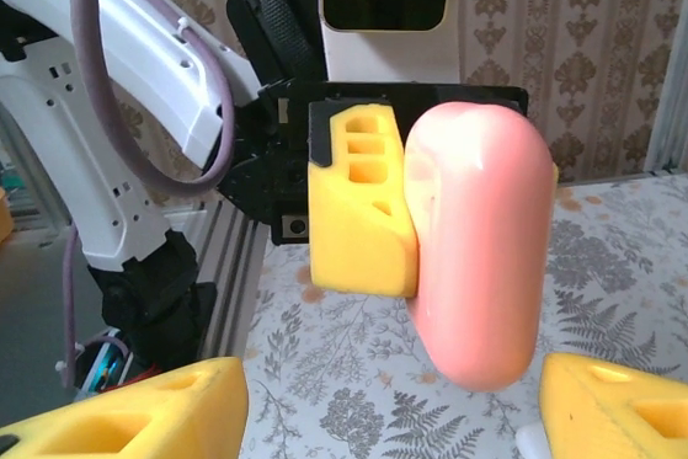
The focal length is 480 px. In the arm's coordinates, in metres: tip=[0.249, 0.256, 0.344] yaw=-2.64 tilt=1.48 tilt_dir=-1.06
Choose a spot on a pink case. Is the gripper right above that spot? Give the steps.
Pink case: at (480, 183)
Going straight down, the gripper lands: below the image
Gap right in the image: about 0.016 m
Gap up in the image: about 0.008 m
Image right, in the arm's axes = (cos(yaw), sin(yaw)) = (cos(-2.64), sin(-2.64)) = (-0.877, -0.481)
Image up, in the arm's axes = (-sin(yaw), cos(yaw)) = (0.481, -0.877)
Move = gap right * image right + gap up * image up = 0.016 * (-0.877, -0.481) + 0.008 * (0.481, -0.877) = (-0.010, -0.015) m
New position = tip + move = (0.249, 0.256) + (-0.010, -0.015) = (0.239, 0.241) m
Length of the move = sqrt((-0.010)^2 + (-0.015)^2) = 0.018 m
Lined up (within 0.02 m)? 0.018 < 0.02, so yes
